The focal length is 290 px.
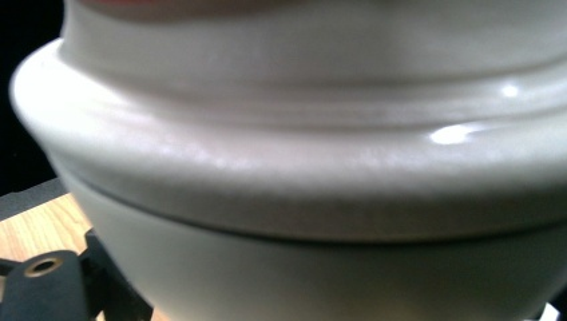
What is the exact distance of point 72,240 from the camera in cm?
43.8

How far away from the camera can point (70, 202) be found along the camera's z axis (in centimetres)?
50.0

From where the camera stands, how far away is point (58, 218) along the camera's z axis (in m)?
0.47
